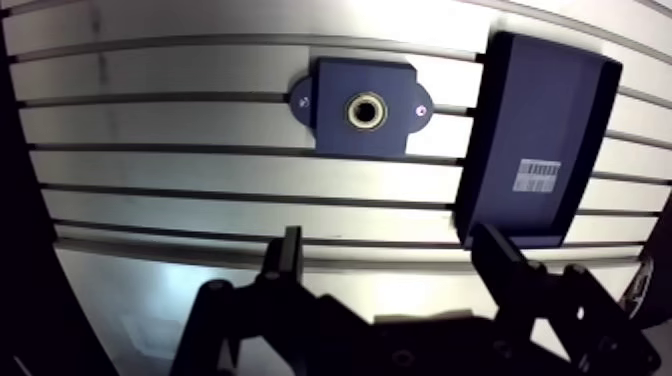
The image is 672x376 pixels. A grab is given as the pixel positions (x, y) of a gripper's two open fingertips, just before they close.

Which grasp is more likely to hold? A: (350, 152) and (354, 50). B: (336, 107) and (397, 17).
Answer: A

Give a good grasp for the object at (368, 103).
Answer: [[309, 57], [420, 70]]

